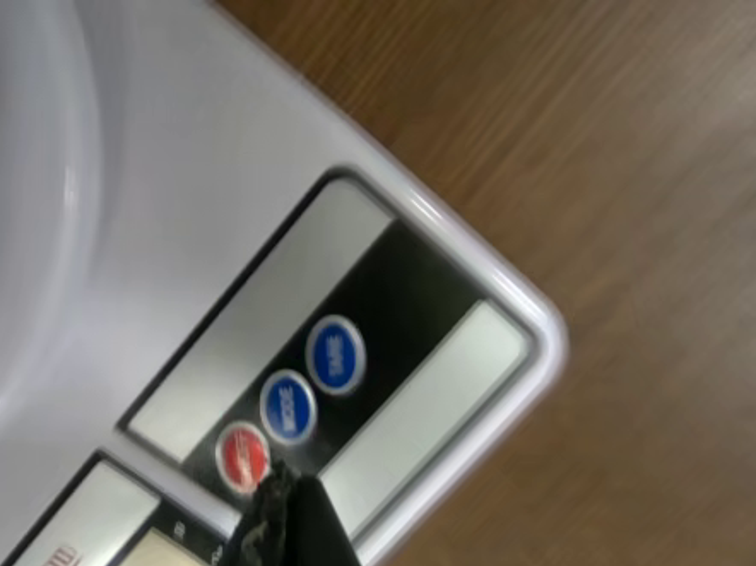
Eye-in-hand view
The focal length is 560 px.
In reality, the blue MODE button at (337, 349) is 11 mm wide.
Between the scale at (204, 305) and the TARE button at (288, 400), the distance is 25 mm.
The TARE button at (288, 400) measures 11 mm across.
